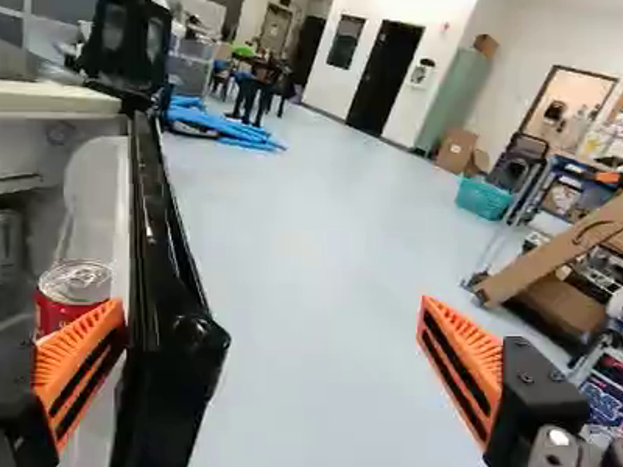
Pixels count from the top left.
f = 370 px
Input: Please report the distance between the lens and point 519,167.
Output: ~174.4 in
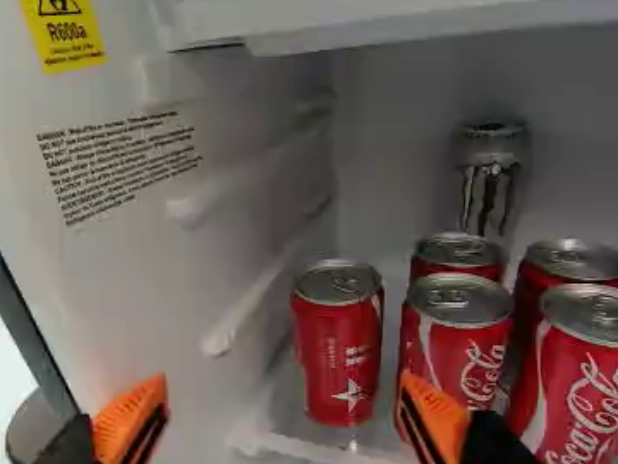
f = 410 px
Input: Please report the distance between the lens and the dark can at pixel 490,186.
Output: ~13.9 in
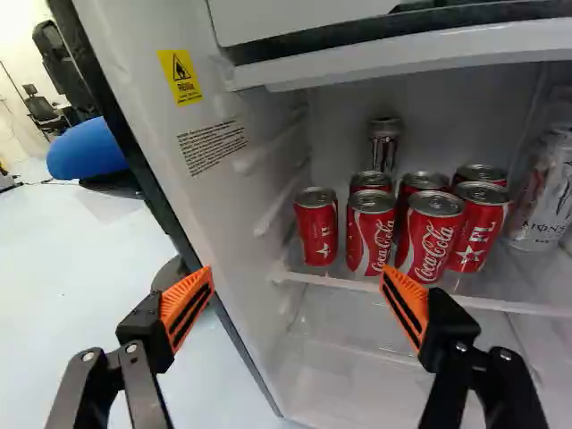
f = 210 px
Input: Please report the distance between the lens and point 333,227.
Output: ~10.8 in
